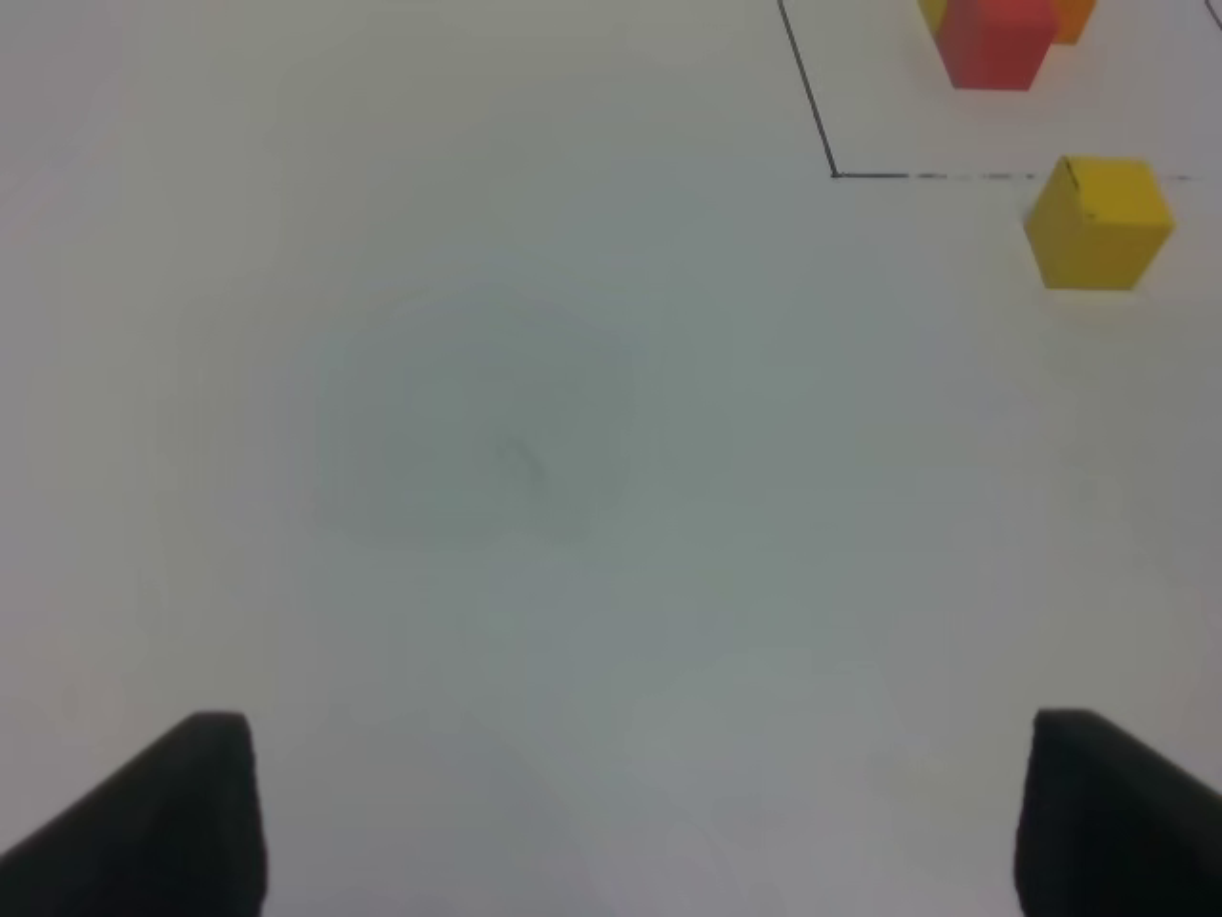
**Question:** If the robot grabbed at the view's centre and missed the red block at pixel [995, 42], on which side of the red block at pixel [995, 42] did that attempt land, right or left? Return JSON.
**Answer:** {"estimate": "left"}

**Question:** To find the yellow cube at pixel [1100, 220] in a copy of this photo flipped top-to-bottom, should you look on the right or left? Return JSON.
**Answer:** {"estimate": "right"}

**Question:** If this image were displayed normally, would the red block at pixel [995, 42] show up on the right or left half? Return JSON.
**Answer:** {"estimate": "right"}

